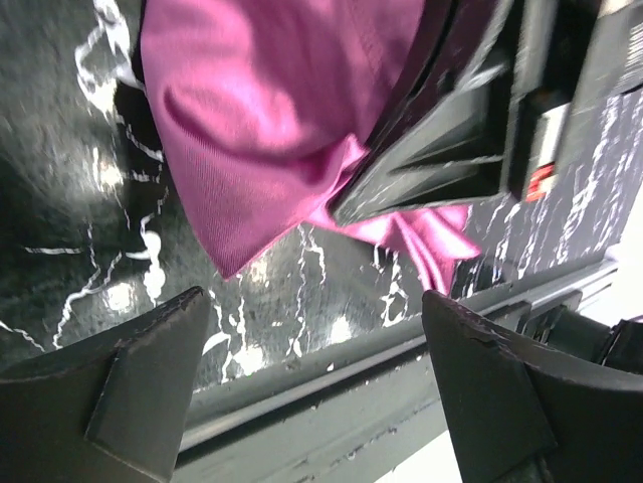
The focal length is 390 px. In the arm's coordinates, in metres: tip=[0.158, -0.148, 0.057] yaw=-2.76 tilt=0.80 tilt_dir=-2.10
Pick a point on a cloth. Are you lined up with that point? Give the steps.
Cloth: pixel (268, 91)
Spot straight below the gripper: (249, 251)
Offset right in the image ≈ 0.006 m
Offset up in the image ≈ 0.071 m
Image right, in the arm's axes = (cos(yaw), sin(yaw)) = (cos(-2.76), sin(-2.76)) = (-0.928, -0.372)
Image up, in the arm's axes = (-sin(yaw), cos(yaw)) = (0.372, -0.928)
Move = offset right × image right + offset up × image up = 0.006 × (-0.928, -0.372) + 0.071 × (0.372, -0.928) = (0.021, -0.068) m
Target = tip + move = (0.158, -0.148) + (0.021, -0.068) = (0.179, -0.216) m
Distance to move = √(0.021² + (-0.068)²) = 0.071 m
Lined up (within 0.02 m)? 0.071 ≥ 0.02, so no
